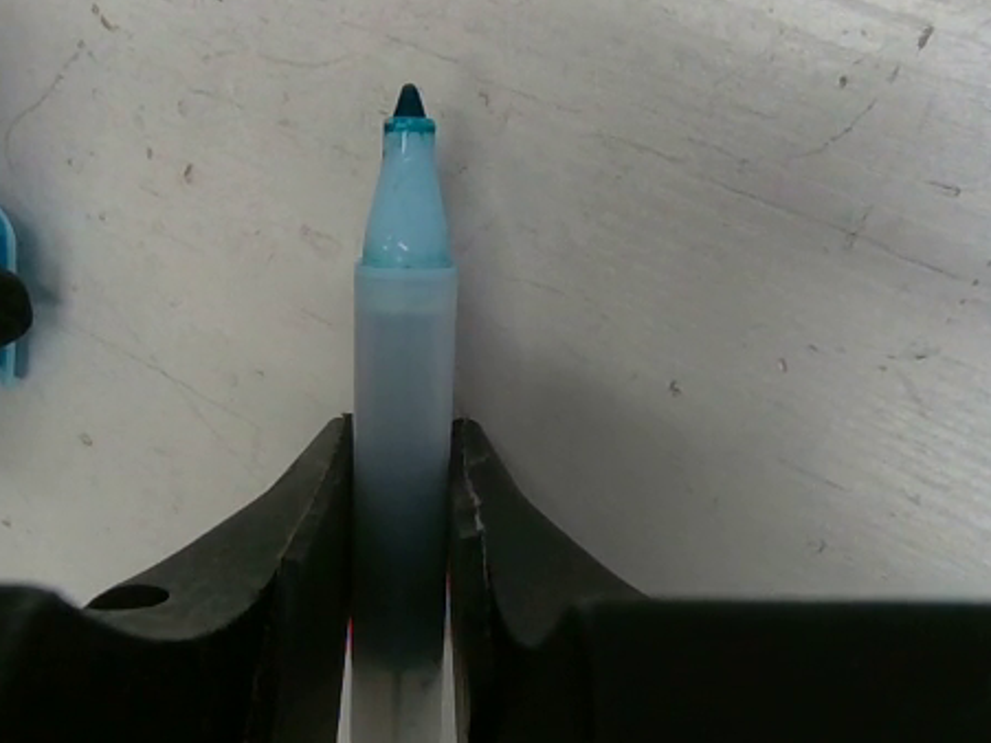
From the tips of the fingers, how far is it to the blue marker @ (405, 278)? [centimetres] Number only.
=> 4.5
